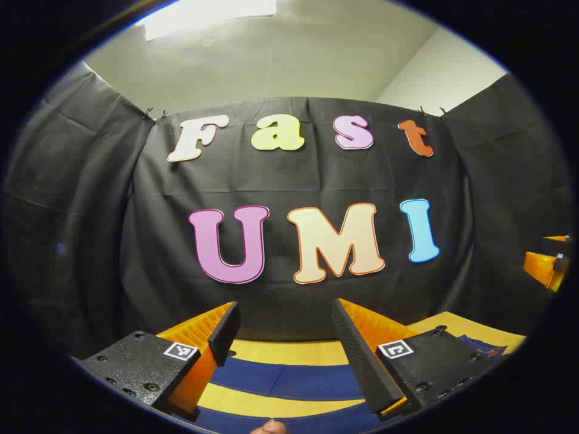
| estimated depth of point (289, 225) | 655 millimetres |
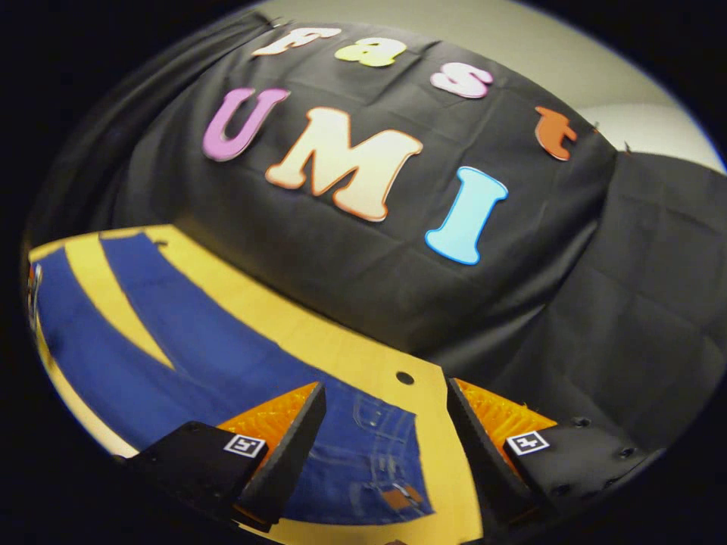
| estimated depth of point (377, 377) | 529 millimetres |
